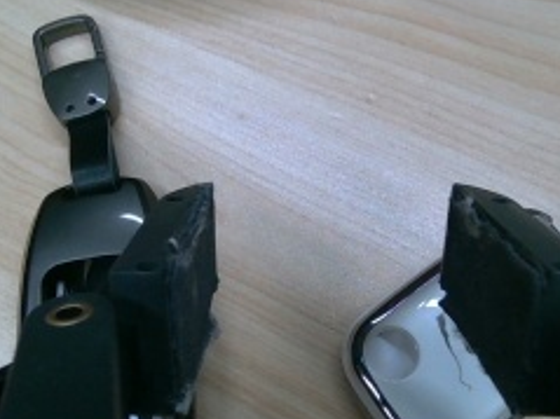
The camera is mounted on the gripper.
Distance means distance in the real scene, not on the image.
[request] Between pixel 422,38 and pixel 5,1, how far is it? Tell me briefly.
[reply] Straight-line distance, pixel 5,1 to pixel 422,38: 14.5 cm.
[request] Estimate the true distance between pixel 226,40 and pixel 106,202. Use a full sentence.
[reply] Measured in 3D, the distance from pixel 226,40 to pixel 106,202 is 7.2 cm.
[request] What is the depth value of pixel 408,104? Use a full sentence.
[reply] By my estimate, pixel 408,104 is 16.1 cm from the camera.
